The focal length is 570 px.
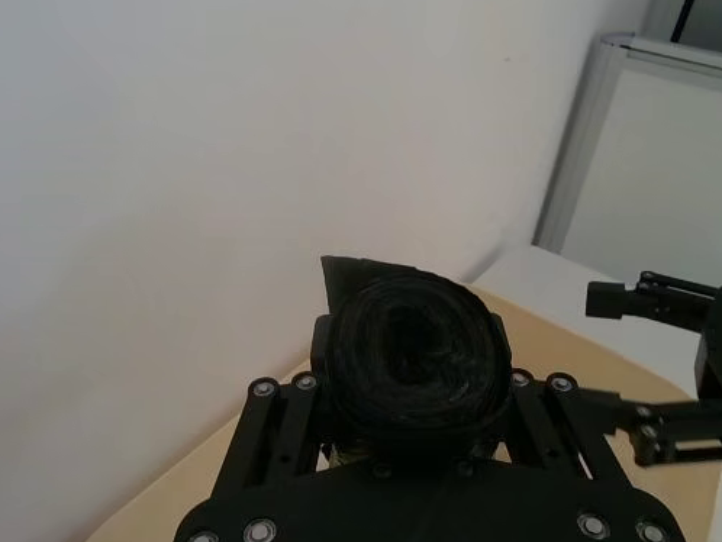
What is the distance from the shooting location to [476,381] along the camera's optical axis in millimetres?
135

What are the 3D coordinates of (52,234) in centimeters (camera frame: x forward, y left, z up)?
(20.8, 11.0, 1.3)

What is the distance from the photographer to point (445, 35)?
0.374 m

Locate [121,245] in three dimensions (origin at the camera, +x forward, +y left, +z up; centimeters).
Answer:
(23.4, 9.6, 1.0)

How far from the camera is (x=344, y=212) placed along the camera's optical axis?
1.183 feet

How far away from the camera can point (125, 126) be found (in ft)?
0.700

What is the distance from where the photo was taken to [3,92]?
6.94 inches

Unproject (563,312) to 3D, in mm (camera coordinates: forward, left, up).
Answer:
(603, -218, -44)

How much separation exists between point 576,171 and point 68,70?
0.688 metres

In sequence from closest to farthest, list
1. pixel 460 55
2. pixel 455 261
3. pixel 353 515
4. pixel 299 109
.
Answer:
pixel 353 515
pixel 299 109
pixel 460 55
pixel 455 261

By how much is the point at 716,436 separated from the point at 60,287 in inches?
9.72

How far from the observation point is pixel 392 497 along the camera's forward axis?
0.121 m

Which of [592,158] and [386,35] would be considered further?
[592,158]

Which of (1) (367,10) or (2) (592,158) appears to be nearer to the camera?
(1) (367,10)

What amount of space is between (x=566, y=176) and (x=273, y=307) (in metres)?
0.559

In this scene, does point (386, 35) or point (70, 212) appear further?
point (386, 35)

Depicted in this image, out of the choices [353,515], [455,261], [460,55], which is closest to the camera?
[353,515]

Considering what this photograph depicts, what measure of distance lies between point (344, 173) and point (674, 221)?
56.2 centimetres

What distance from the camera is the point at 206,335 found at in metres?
0.302

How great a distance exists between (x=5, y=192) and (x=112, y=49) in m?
0.059

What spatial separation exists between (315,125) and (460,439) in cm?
21.3

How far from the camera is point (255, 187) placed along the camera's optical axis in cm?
28.5

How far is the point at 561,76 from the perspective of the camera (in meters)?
0.624
